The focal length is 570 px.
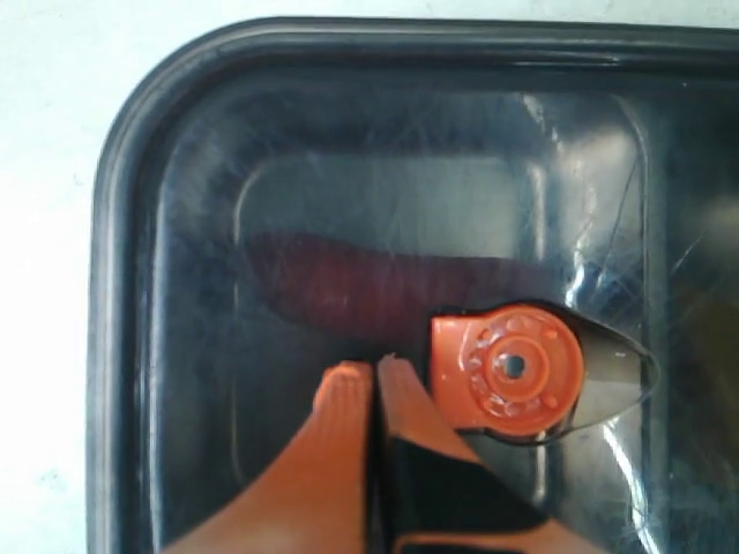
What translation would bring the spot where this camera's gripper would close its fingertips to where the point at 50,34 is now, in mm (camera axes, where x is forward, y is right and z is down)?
(51, -96, -96)

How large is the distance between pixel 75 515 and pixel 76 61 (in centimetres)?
13.5

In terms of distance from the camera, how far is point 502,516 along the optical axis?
0.213 ft

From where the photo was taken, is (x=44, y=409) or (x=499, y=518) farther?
(x=44, y=409)

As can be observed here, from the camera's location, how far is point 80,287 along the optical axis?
0.171m

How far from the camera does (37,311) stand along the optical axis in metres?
0.171

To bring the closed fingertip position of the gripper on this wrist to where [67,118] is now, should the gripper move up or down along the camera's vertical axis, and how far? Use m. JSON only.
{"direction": "up", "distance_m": 0.071}

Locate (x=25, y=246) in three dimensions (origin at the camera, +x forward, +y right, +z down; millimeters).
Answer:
(171, -102, -1)

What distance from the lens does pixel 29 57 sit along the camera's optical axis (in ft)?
0.558

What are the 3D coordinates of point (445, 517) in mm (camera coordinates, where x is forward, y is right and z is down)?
(65, 9, 30)

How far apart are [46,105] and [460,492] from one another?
0.535 ft

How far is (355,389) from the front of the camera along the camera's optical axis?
10.1cm

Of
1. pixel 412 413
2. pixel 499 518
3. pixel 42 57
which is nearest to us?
pixel 499 518

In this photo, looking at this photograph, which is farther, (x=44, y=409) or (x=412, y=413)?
(x=44, y=409)

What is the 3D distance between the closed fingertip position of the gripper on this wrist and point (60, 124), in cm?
12.6

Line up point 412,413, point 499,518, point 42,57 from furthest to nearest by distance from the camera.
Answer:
1. point 42,57
2. point 412,413
3. point 499,518

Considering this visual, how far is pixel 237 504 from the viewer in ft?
0.224

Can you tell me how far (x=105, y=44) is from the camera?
17.1 cm

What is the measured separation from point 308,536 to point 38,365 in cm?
14.4

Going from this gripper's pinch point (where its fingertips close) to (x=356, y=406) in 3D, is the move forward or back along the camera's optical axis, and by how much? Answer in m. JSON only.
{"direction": "back", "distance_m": 0.026}

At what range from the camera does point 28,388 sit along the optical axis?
0.171m

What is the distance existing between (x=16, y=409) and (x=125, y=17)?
4.77 inches

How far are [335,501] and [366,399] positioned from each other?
3.0 centimetres

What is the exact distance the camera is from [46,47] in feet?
0.558

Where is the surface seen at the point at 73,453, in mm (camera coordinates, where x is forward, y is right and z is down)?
(172, -88, 61)

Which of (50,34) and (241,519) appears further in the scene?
(50,34)
